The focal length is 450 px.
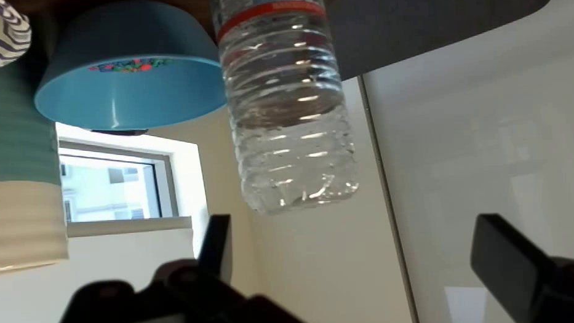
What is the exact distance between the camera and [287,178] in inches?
8.94

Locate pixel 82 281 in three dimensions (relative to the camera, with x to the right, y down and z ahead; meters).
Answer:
(-0.485, 0.284, 1.045)

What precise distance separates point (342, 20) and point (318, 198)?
1322 millimetres

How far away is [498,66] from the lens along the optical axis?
4.014 ft

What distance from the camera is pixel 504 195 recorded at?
1220 millimetres

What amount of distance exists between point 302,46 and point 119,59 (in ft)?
0.538

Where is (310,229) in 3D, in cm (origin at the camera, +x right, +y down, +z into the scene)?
(7.6, 22.3, 147.9)

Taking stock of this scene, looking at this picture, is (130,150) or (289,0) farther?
(130,150)

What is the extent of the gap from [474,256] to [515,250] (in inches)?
1.19

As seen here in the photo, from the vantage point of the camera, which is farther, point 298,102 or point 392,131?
point 392,131

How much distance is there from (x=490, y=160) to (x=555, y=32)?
1.145 ft

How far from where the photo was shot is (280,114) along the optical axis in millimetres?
230

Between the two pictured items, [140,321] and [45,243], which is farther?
[45,243]

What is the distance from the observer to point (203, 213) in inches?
50.83

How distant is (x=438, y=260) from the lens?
51.70 inches

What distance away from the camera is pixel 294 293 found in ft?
4.927

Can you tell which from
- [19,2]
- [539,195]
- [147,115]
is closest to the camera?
[19,2]

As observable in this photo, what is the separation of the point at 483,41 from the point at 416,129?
11.49 inches

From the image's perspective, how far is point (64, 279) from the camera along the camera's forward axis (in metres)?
1.009

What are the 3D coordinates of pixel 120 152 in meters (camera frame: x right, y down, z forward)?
(-0.456, -0.023, 1.219)

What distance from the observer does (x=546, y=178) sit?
1159 mm

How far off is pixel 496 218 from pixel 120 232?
1.135m

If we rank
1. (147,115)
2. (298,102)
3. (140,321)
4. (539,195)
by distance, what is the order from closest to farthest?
(140,321) < (298,102) < (147,115) < (539,195)
